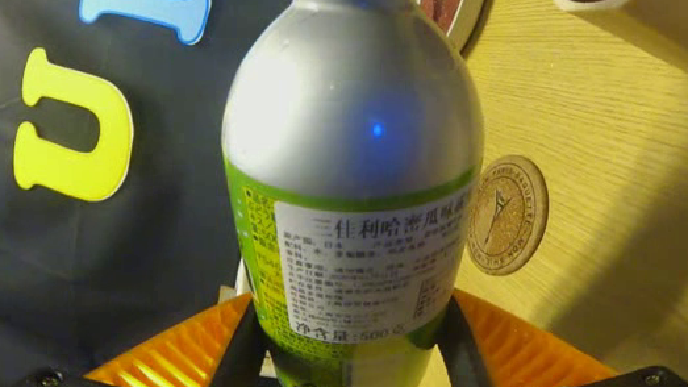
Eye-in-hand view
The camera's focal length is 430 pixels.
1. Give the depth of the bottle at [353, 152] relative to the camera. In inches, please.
3.1 in
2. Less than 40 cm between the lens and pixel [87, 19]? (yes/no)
no
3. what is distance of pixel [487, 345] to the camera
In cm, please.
11.2 cm
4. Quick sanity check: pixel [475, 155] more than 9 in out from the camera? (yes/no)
no
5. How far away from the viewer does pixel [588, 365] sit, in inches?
3.7 in
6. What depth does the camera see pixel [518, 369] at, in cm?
9.8 cm
